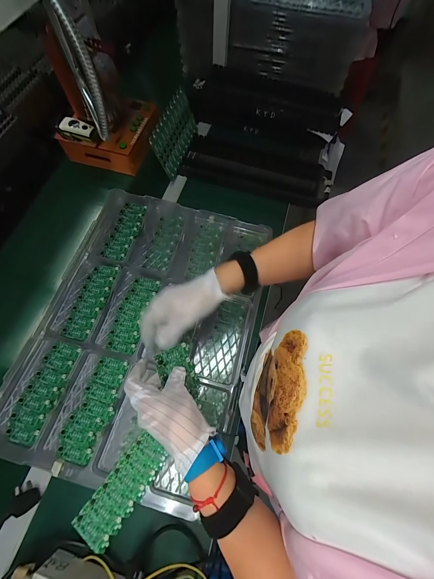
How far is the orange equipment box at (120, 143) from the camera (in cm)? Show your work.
Endpoints: (54, 135), (150, 135)
Actual size ≈ 27.7 cm
Apparent size = 150 - 54 = 96 px
Focal length ≈ 250 px
Depth = focal length × actual size / apparent size = 250 × 27.7 / 96 = 72.1 cm
